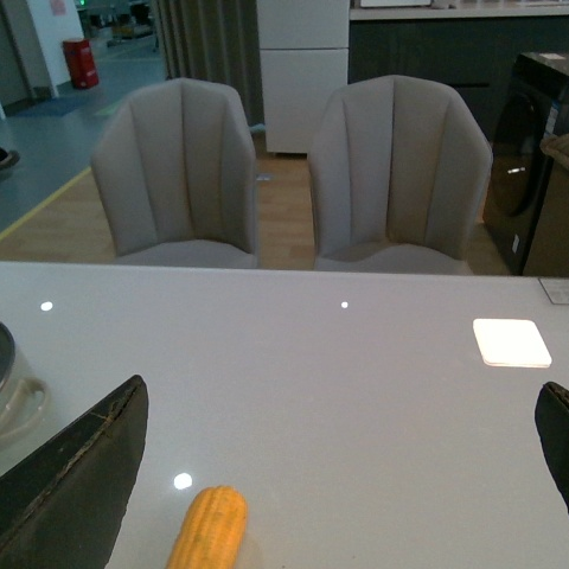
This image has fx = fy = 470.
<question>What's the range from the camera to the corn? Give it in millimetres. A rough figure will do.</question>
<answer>378</answer>
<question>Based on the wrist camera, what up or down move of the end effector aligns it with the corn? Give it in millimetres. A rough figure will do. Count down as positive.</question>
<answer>+283</answer>
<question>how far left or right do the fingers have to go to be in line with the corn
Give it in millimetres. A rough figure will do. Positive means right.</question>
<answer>-80</answer>
